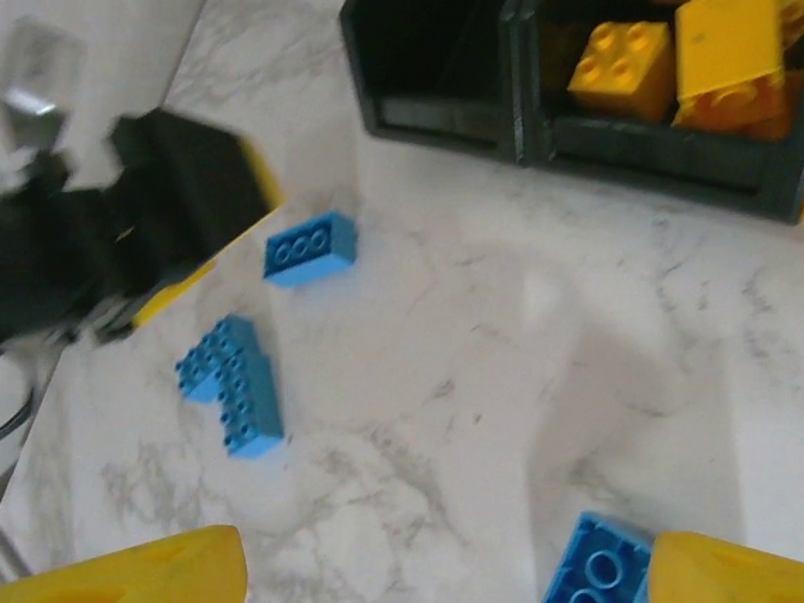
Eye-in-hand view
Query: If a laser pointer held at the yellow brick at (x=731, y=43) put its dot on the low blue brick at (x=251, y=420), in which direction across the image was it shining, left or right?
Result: left
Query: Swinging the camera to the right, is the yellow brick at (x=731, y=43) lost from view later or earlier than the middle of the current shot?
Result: later
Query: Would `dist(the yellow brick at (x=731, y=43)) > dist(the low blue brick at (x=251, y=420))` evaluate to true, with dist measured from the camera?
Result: no
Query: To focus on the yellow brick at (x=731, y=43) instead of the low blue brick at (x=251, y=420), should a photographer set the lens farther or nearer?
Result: nearer
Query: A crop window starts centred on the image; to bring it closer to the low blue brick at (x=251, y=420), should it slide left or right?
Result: left
